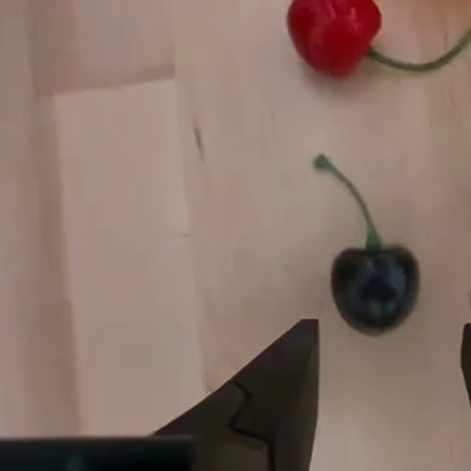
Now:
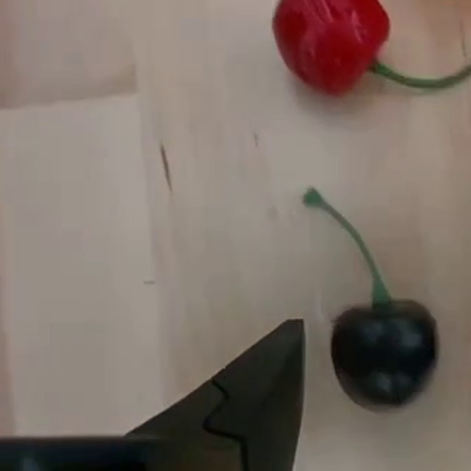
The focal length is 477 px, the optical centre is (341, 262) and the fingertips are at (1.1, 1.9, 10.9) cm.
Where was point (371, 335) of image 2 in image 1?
[365, 271]
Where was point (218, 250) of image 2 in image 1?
[243, 209]
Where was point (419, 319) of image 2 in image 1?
[403, 256]
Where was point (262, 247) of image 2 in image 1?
[279, 205]
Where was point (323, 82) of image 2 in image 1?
[329, 67]
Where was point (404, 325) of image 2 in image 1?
[391, 260]
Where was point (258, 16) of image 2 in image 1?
[274, 14]
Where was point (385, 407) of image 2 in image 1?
[377, 330]
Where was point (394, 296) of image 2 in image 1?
[384, 239]
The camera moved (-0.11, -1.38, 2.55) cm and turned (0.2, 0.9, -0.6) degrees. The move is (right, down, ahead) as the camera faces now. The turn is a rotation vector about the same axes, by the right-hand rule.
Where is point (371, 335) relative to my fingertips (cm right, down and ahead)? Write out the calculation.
In image 1: (365, 271)
Lens distortion: small
With the camera's turn undone = (365, 271) rotated by (-0.2, -0.9, 0.6) degrees = (357, 273)
Shift in y = 273 - 335 = -62 px
Pixels from centre = 273 - 262 = 11 px
Depth = (focal length * move down - pixels from centre * move ahead) / shift = (477 * (-1.38) - 11 * 2.55) / (-62) = (-658.26 - 28.05) / (-62) = -686.31 / (-62) = 11.1 cm
Right of the camera = (x - centre x) * depth / focal length = (371 - 341) * 11.1 / 477 = 0.7 cm
Down from the camera = (y - centre y) * depth / focal length = (335 - 262) * 11.1 / 477 = 1.7 cm
From the fingertips = (right, down, depth) - fingertips = (0.7, 1.7, 11.1) - (1.1, 1.9, 10.9) = (-0.4, -0.2, 0.2) cm
Between the fingers? yes
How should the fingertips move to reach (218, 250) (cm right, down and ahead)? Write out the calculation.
In image 1: (243, 209)
Lens distortion: small
With the camera's turn undone = (243, 209) rotated by (-0.2, -0.9, 0.6) degrees = (236, 209)
Shift in y = 209 - 250 = -41 px
Pixels from centre = 209 - 262 = -53 px
Depth = (focal length * move down - pixels from centre * move ahead) / shift = (477 * (-1.38) - (-53) * 2.55) / (-41) = (-658.26 - (-135.15)) / (-41) = -523.11 / (-41) = 12.8 cm
Right of the camera = (x - centre x) * depth / focal length = (218 - 341) * 12.8 / 477 = -3.3 cm
Down from the camera = (y - centre y) * depth / focal length = (250 - 262) * 12.8 / 477 = -0.3 cm
From the fingertips = (right, down, depth) - fingertips = (-3.3, -0.3, 12.8) - (1.1, 1.9, 10.9) = (-4.4, -2.2, 1.9) cm
Between the fingers? no
